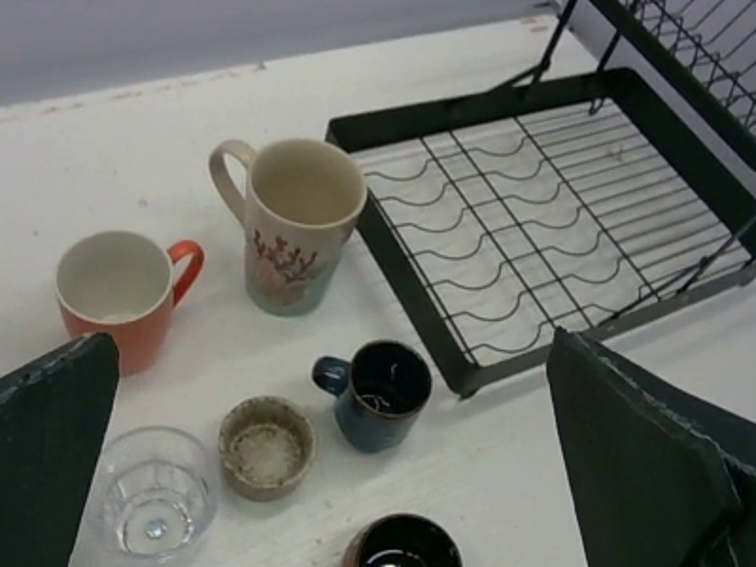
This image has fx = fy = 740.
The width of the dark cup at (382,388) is 7.5 cm.
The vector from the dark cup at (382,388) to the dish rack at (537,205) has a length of 28.7 cm.
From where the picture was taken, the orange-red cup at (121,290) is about 55.8 cm away.
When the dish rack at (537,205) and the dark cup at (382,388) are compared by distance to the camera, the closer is the dark cup.
